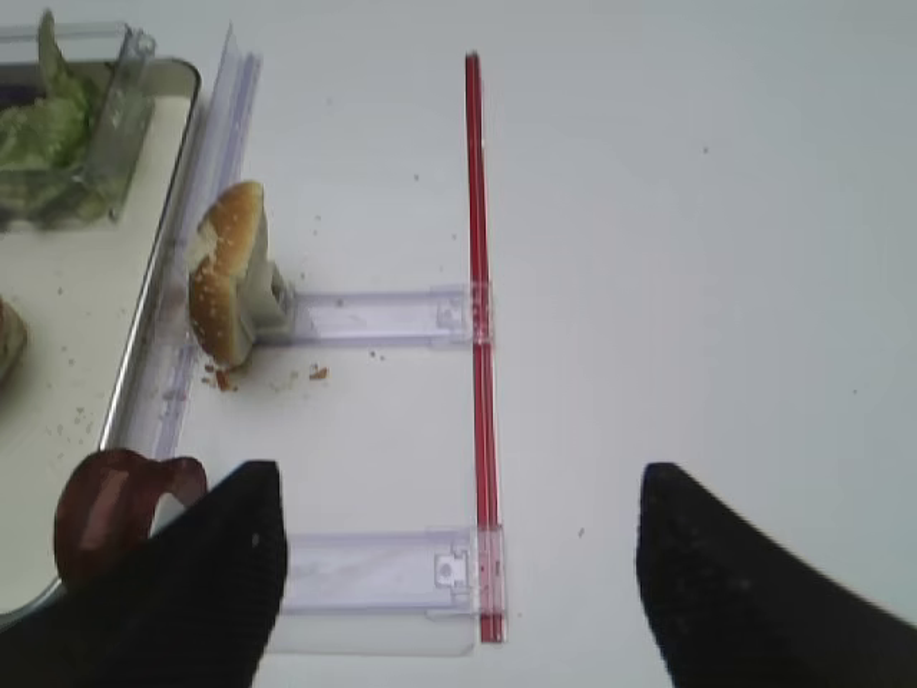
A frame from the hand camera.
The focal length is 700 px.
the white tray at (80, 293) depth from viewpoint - 41.4 cm.
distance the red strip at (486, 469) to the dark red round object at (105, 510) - 17.0 cm.
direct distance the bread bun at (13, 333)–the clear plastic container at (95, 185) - 10.0 cm.
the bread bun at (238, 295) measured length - 8.1 cm.
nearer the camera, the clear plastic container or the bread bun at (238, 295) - The bread bun.
